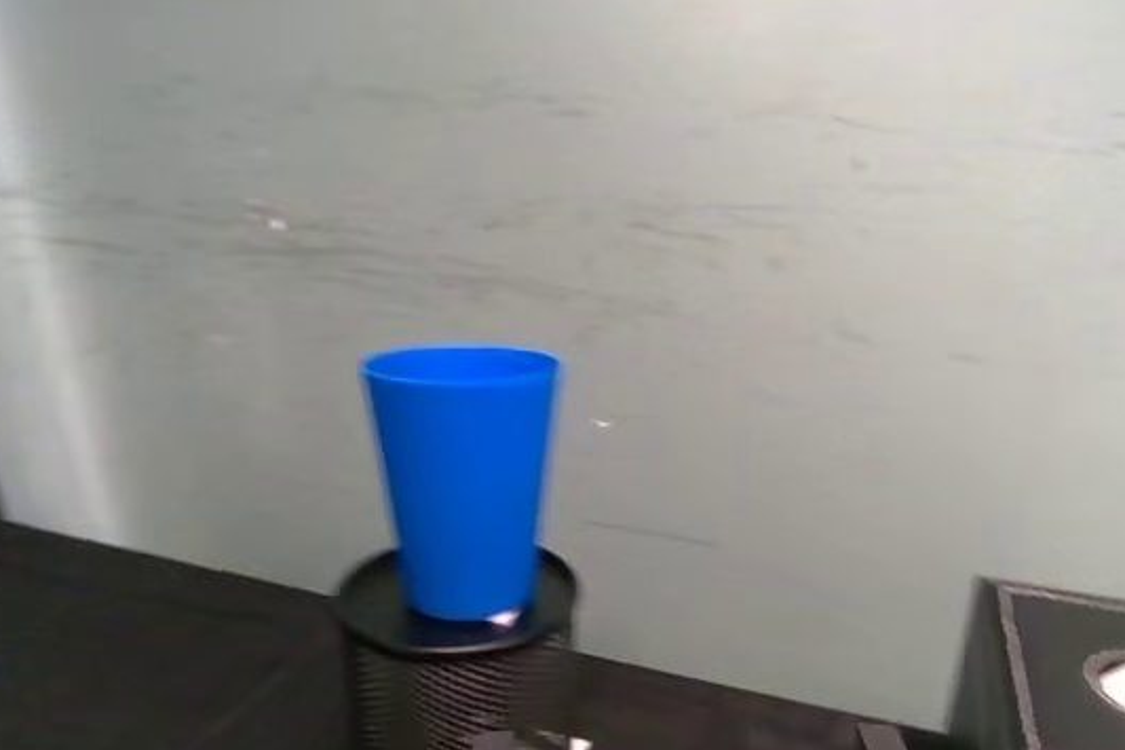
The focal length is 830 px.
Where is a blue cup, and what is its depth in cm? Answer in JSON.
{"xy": [461, 410], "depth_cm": 24.1}
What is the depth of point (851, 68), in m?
0.538
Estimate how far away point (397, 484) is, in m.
0.259
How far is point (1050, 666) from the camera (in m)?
0.266
